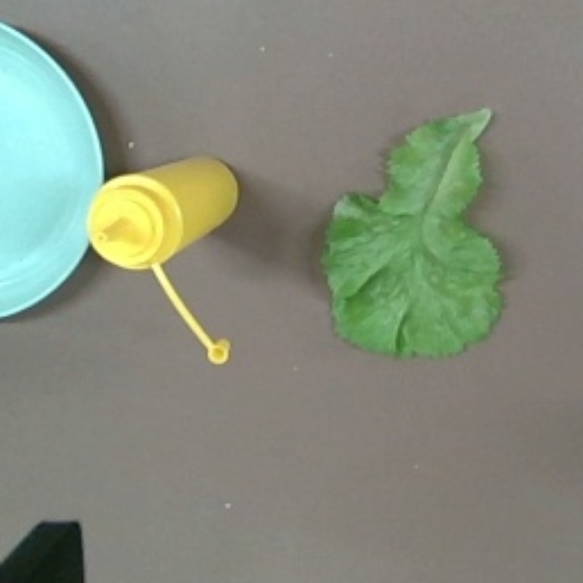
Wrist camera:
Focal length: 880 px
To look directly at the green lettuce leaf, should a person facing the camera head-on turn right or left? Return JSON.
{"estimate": "left"}

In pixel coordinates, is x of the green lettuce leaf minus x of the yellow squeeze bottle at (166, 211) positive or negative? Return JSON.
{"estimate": "positive"}

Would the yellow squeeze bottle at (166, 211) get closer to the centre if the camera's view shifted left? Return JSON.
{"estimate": "yes"}

